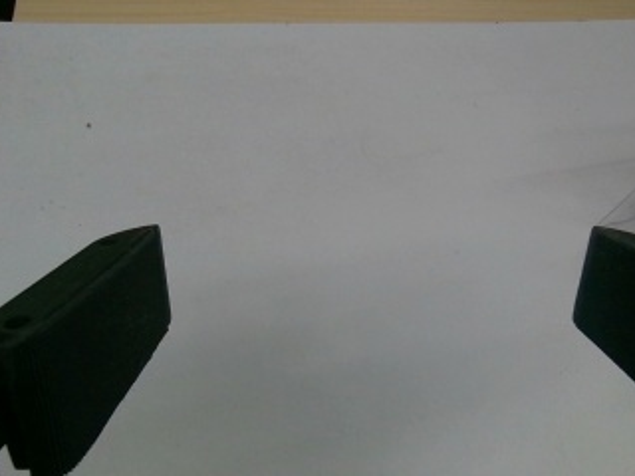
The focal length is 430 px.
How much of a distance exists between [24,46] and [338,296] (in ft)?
0.894

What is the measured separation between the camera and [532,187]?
0.279 meters

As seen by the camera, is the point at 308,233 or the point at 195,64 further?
the point at 195,64

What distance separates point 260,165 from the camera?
264mm

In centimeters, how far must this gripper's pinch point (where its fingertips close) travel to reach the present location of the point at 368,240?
13.1

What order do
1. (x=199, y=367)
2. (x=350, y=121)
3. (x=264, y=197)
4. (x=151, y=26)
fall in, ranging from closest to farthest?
(x=199, y=367) → (x=264, y=197) → (x=350, y=121) → (x=151, y=26)

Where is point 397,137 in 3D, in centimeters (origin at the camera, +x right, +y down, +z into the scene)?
(5.5, -6.8, 29.0)

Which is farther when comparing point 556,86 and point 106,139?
point 556,86

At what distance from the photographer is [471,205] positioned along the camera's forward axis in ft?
0.869

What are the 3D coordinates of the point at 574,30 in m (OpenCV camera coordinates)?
(0.251, -0.202, 0.402)

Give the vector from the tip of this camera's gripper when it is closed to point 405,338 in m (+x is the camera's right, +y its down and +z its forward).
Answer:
(0.027, 0.048, 0.101)

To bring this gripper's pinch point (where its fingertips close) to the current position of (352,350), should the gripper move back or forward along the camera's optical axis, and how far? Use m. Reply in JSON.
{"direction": "forward", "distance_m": 0.095}

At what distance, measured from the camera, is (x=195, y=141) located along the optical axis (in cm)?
26.9

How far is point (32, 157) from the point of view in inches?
9.79

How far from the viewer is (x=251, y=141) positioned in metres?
0.274

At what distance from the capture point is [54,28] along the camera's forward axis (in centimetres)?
31.4

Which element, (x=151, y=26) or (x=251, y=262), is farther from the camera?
(x=151, y=26)

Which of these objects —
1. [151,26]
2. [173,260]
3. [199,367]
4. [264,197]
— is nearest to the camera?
[199,367]

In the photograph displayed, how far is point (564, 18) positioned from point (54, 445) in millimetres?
569

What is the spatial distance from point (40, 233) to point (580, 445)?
0.917ft

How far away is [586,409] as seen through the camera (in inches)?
7.88

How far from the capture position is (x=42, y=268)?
0.212 meters

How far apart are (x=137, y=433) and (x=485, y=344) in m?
0.164

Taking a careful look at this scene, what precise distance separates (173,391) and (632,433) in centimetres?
21.4

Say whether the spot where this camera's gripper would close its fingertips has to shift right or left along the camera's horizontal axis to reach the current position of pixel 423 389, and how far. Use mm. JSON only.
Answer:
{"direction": "right", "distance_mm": 33}

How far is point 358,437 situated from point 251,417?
0.047 m

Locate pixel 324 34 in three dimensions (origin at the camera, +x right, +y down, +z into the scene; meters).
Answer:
(0.006, -0.165, 0.349)
